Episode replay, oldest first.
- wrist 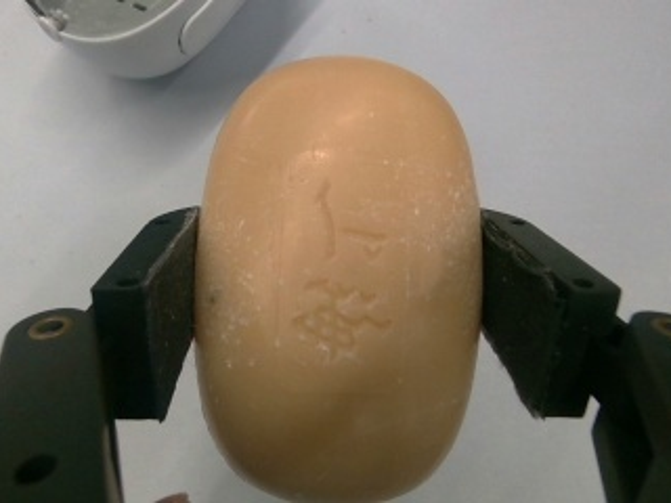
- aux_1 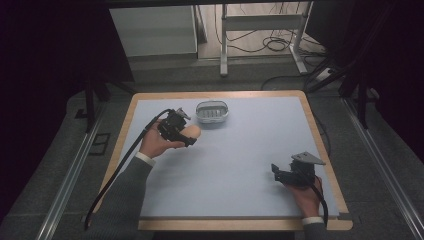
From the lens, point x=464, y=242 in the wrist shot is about ninety-one millimetres away.
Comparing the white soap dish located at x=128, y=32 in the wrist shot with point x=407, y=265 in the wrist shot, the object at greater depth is the white soap dish located at x=128, y=32 in the wrist shot.
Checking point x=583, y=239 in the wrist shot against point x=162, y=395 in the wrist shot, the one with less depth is point x=162, y=395 in the wrist shot.
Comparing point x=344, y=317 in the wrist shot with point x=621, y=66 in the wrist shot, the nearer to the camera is point x=344, y=317 in the wrist shot.
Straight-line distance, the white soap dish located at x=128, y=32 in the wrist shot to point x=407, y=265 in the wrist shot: one hundred forty-four millimetres.
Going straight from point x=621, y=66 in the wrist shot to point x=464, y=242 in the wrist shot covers one hundred ninety-three millimetres.
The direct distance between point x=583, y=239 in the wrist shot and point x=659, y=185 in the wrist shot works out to forty-five millimetres.
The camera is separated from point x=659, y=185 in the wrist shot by two hundred ten millimetres.
